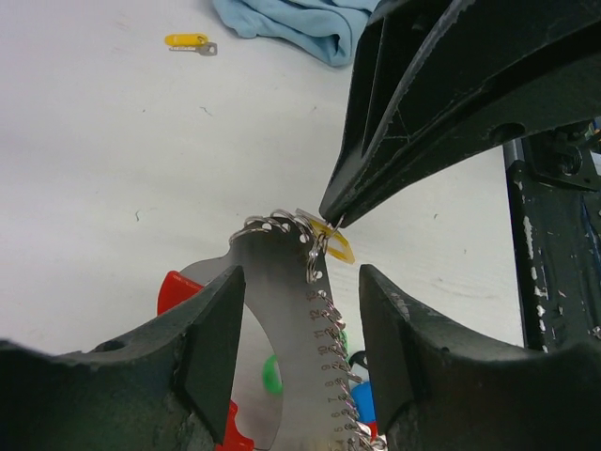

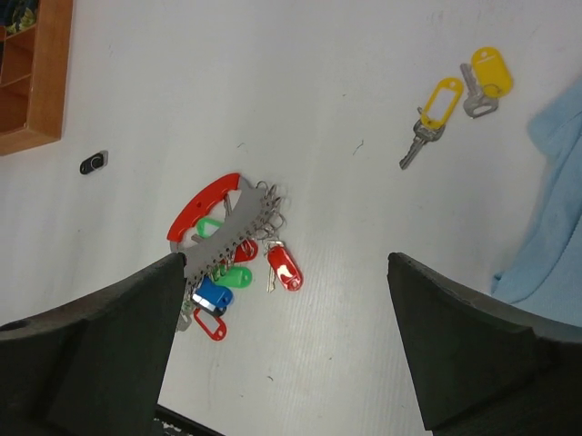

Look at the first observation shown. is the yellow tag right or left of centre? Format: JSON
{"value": "left"}
